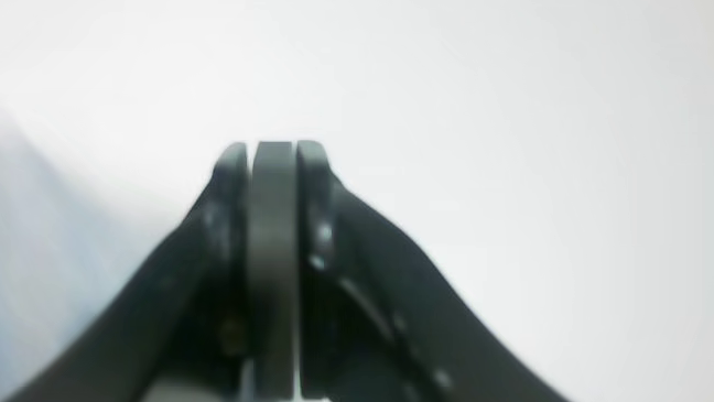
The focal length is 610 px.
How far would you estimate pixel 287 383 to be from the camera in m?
0.098

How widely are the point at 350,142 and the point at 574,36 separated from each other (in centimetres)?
10.5

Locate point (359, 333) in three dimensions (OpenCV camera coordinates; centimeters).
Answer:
(0.0, 1.8, 8.3)

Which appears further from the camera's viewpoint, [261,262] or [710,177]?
[710,177]

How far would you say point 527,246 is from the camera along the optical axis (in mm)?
238

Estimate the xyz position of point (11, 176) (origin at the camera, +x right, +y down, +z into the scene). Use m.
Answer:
(-0.140, -0.010, 0.237)

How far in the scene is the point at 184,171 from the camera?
241 mm

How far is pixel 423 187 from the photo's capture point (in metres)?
0.243

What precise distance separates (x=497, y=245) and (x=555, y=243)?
0.89 inches

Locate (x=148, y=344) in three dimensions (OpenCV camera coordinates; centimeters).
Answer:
(-2.5, 1.7, 6.9)

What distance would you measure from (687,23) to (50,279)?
281mm

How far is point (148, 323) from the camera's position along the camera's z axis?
2.86 inches

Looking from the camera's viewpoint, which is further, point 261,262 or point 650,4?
point 650,4

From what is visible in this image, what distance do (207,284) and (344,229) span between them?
0.022 metres

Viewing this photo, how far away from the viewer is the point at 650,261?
239mm

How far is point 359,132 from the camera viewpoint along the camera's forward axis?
0.814ft

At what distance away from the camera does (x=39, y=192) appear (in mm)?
236

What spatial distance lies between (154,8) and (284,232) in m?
0.202

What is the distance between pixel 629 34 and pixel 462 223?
4.31 inches

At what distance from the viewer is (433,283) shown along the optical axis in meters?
0.084

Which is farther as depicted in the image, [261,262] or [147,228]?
[147,228]
